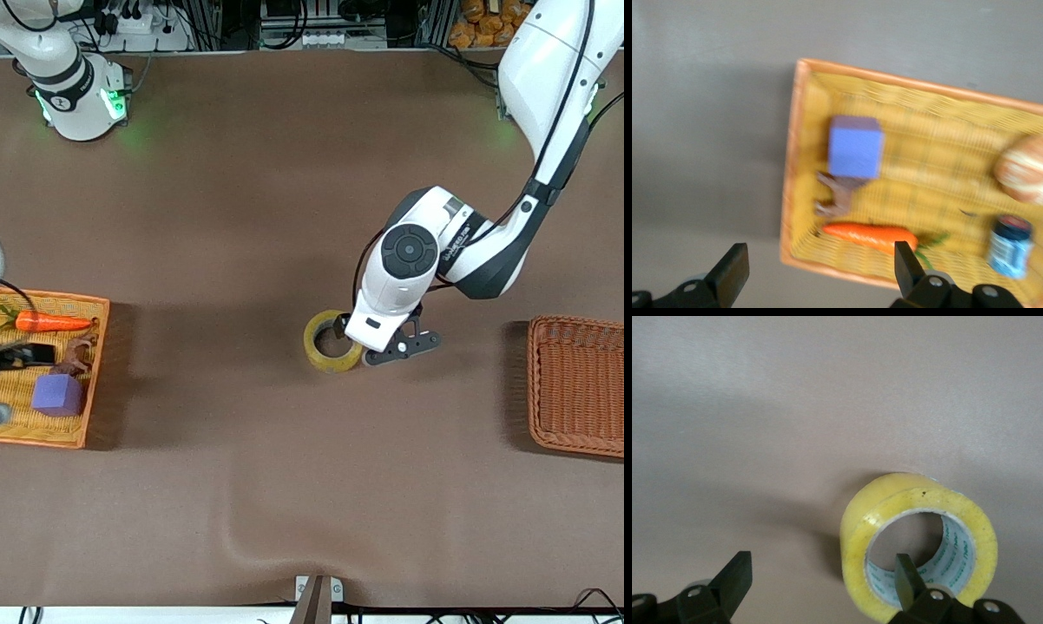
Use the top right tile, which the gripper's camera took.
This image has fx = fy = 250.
Prompt: How far apart are the jaw tips and the bread roll at 1022,168? Report lengths in m. Answer in JSON.
Response: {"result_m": 0.286}

Prompt: Gripper aimed at the purple cube at 854,146, within 0.03 m? Answer in JSON.
Response: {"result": false}

Prompt: Along the direction of approach, how far does the purple cube at 854,146 lie ahead of the tips? Report lengths in m. Answer in JSON.
Response: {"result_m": 0.135}

